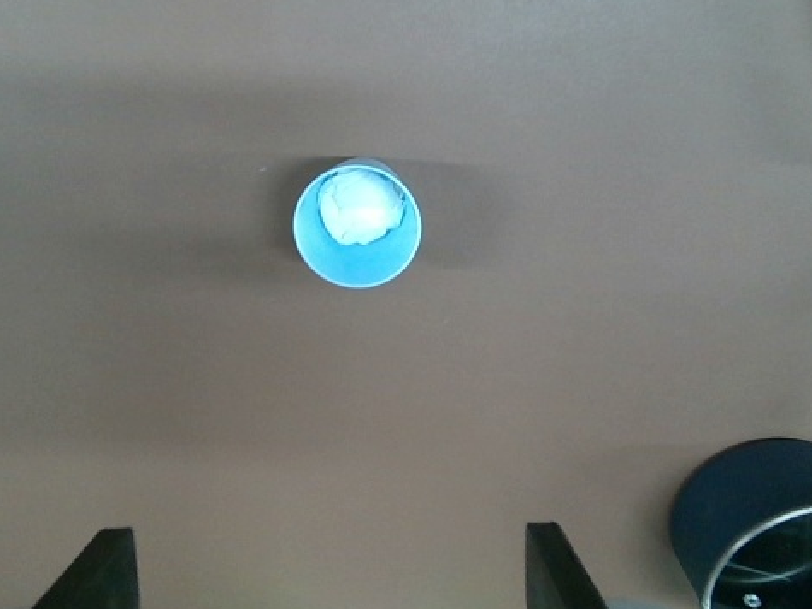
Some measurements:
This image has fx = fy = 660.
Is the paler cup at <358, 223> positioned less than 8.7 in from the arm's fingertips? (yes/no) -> no
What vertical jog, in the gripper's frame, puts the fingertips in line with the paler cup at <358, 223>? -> 2.8 in up
